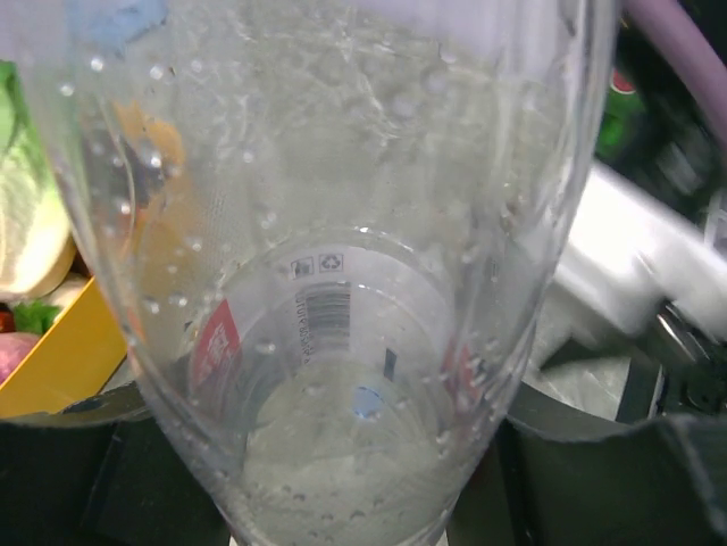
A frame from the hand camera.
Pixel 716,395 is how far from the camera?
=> Maybe 0.389 metres.
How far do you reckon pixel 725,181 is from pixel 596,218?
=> Looks like 0.090 metres.
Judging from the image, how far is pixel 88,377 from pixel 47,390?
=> Straight line: 0.042 metres.
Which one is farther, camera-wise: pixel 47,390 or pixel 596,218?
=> That would be pixel 47,390.
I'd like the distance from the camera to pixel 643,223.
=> Approximately 0.147 metres.
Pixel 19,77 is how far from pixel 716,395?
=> About 0.604 metres.
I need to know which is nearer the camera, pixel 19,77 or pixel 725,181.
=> Pixel 725,181 is in front.
